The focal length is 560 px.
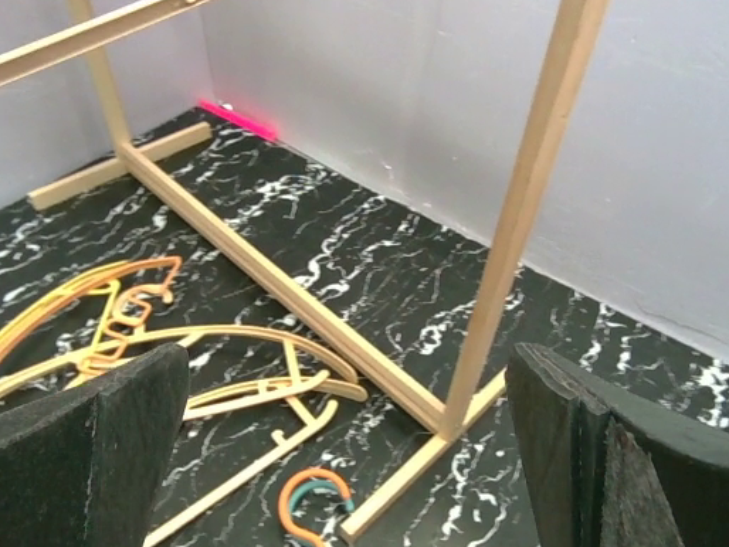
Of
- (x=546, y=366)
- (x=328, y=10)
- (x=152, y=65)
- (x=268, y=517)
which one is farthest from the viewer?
(x=152, y=65)

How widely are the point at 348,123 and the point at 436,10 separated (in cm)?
21.6

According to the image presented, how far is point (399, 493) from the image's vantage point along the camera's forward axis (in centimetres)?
48.9

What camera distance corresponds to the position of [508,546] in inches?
18.60

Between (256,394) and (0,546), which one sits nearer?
(0,546)

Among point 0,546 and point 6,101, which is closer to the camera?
point 0,546

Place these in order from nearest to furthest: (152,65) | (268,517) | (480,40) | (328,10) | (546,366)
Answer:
(546,366) → (268,517) → (480,40) → (328,10) → (152,65)

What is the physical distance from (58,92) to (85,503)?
805 mm

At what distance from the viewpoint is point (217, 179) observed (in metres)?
0.809

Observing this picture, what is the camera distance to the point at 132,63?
82.3 cm

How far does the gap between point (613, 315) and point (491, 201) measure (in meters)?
0.206

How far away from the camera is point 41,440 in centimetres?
8.2

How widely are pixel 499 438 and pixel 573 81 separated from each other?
0.379 metres

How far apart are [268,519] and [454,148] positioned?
482mm

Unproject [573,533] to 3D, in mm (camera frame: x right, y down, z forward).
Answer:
(40, 49, 102)

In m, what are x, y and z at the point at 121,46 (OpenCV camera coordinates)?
(-0.342, -0.320, 0.797)

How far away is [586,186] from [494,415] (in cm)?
27.9

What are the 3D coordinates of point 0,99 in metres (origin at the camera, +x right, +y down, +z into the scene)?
(-0.452, -0.216, 0.705)

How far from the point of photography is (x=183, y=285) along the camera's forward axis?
66.4 cm

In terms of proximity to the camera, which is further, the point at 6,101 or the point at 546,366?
the point at 6,101

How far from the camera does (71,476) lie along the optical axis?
0.291ft

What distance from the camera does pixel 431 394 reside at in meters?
0.576

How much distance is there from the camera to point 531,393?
12.8 cm
